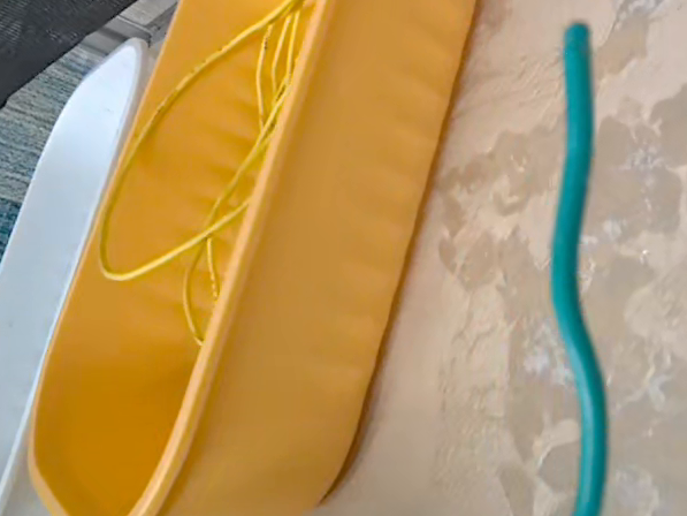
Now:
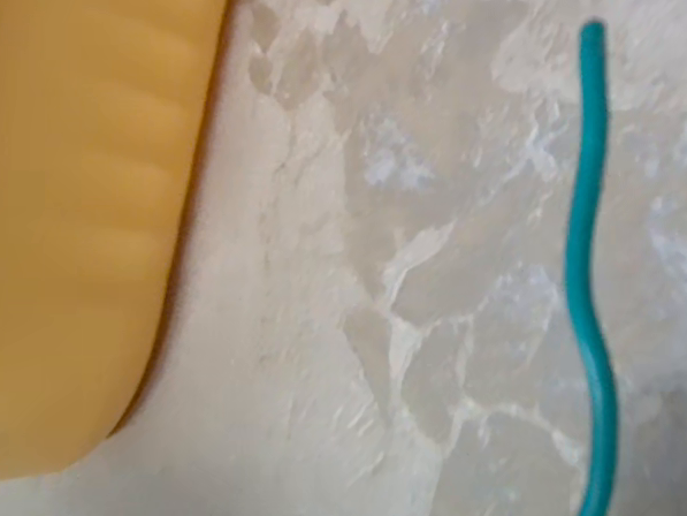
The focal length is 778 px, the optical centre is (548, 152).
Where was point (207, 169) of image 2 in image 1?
[400, 318]
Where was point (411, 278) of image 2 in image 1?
[553, 453]
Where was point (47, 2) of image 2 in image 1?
[316, 205]
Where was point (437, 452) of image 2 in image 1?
out of view
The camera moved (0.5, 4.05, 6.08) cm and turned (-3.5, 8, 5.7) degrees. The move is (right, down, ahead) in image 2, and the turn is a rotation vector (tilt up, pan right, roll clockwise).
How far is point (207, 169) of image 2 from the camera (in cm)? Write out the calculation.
In image 1: (400, 318)
Lens distortion: small, but non-square pixels can throw off triangulation
Depth ≈ 20.5 cm
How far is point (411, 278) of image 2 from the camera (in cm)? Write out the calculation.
In image 1: (553, 453)
Lens distortion: small, but non-square pixels can throw off triangulation
Depth ≈ 14.6 cm
